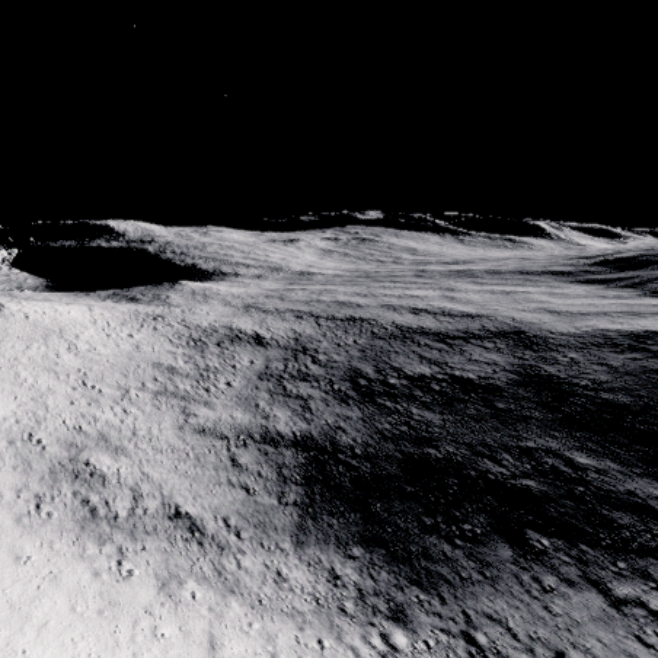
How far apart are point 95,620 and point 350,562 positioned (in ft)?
52.8

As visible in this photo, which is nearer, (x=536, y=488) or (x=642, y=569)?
(x=642, y=569)

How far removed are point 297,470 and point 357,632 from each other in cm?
1707

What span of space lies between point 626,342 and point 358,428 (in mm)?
44443

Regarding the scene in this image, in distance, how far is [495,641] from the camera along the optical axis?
26464 millimetres

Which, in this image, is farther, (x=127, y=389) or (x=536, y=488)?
(x=127, y=389)

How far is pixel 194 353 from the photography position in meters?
66.2

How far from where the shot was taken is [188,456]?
43234mm

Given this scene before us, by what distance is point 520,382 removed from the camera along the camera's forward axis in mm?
58120

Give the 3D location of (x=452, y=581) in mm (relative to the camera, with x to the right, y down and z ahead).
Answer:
(7976, 16342, 31101)

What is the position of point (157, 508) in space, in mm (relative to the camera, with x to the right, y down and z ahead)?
(-13150, 13823, 36589)

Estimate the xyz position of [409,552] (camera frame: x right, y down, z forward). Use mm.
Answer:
(5755, 15874, 34027)

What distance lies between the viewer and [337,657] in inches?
1015

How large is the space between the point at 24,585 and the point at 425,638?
22859 millimetres

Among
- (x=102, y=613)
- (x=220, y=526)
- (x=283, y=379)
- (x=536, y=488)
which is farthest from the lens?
(x=283, y=379)

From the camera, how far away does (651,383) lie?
53347 mm

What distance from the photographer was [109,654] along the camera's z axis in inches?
926

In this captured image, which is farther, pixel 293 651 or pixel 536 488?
pixel 536 488

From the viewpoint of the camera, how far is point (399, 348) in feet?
237

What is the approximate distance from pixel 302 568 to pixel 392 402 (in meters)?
25.3

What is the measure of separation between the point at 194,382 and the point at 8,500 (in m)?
25.5

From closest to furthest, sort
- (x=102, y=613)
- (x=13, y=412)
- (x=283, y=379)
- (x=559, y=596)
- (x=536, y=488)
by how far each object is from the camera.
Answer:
(x=102, y=613)
(x=559, y=596)
(x=536, y=488)
(x=13, y=412)
(x=283, y=379)

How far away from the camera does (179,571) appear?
104ft
